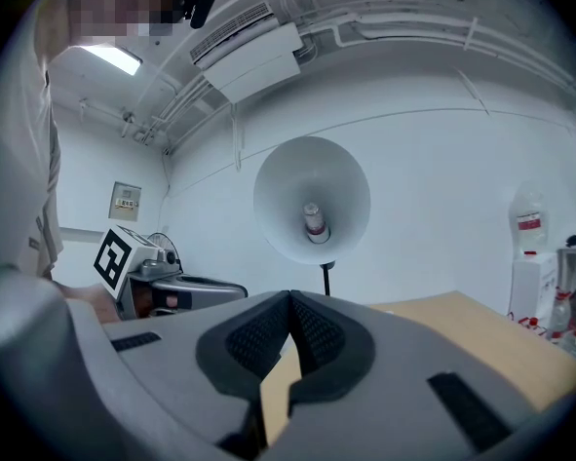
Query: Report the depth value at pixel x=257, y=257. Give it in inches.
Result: 49.7 in
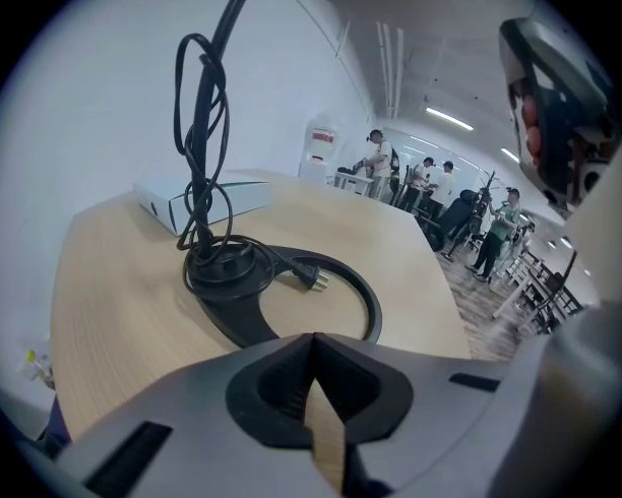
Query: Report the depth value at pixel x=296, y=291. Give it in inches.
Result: 6.6 in
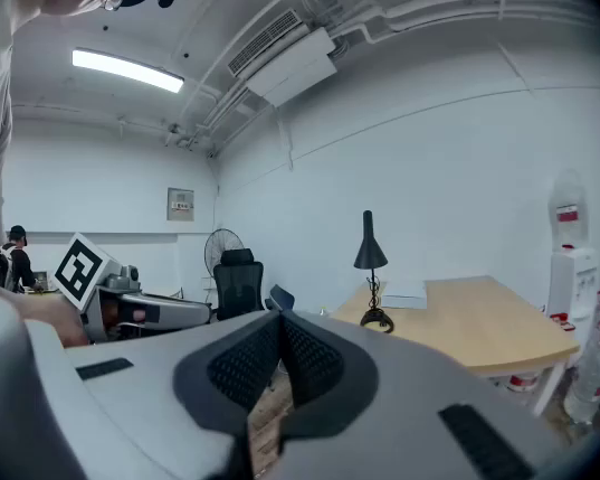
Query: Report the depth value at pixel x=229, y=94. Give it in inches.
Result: 64.4 in
